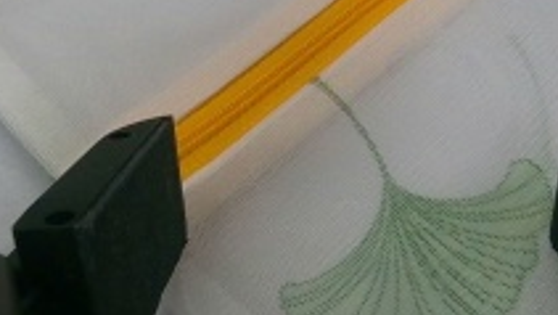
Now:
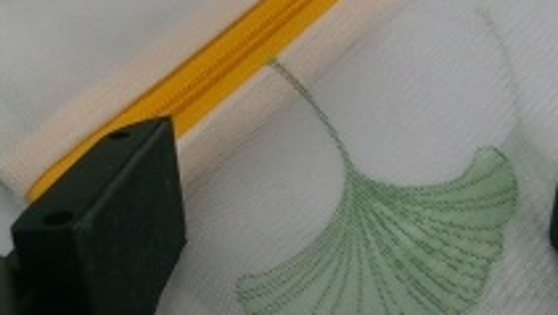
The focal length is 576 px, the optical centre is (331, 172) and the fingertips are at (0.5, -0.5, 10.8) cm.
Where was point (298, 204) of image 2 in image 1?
[339, 214]
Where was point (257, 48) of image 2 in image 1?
[301, 68]
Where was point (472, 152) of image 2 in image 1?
[506, 165]
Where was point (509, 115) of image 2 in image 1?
[541, 131]
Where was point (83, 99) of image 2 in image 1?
[137, 112]
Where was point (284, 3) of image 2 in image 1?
[326, 27]
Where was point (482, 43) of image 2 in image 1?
[514, 67]
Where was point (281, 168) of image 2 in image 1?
[323, 180]
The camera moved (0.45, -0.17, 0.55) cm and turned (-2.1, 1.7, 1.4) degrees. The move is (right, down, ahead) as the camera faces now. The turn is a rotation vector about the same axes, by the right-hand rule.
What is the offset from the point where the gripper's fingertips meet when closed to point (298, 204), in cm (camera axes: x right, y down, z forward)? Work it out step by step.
Same point in image 1: (339, 214)
Lens distortion: small
With the camera's turn undone = (339, 214) rotated by (2.1, -1.7, -1.4) degrees = (323, 193)
Disparity in x = 323 - 298 = 25 px
Pixels from centre = 323 - 331 = -8 px
Depth = (focal length * move right - pixels from centre * move ahead) / disparity = (576 * 0.45 - (-8) * 0.55) / 25 = (259.2 - (-4.4)) / 25 = 263.6 / 25 = 10.5 cm
Right of the camera = (x - centre x) * depth / focal length = (298 - 331) * 10.5 / 576 = -0.6 cm
Down from the camera = (y - centre y) * depth / focal length = (204 - 172) * 10.5 / 576 = 0.6 cm
Offset = (right, down, depth) - fingertips = (-0.6, 0.6, 10.5) - (0.5, -0.5, 10.8) = (-1.1, 1.1, -0.3) cm
Between the fingers? yes
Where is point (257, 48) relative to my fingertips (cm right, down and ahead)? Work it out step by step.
Same point in image 1: (301, 68)
Lens distortion: small
With the camera's turn undone = (301, 68) rotated by (2.1, -1.7, -1.4) degrees = (281, 47)
Disparity in x = 281 - 257 = 24 px
Pixels from centre = 281 - 331 = -50 px
Depth = (focal length * move right - pixels from centre * move ahead) / disparity = (576 * 0.45 - (-50) * 0.55) / 24 = (259.2 - (-27.5)) / 24 = 286.7 / 24 = 11.9 cm
Right of the camera = (x - centre x) * depth / focal length = (257 - 331) * 11.9 / 576 = -1.5 cm
Down from the camera = (y - centre y) * depth / focal length = (48 - 172) * 11.9 / 576 = -2.6 cm
Offset = (right, down, depth) - fingertips = (-1.5, -2.6, 11.9) - (0.5, -0.5, 10.8) = (-2.0, -2.1, 1.1) cm
Between the fingers? no
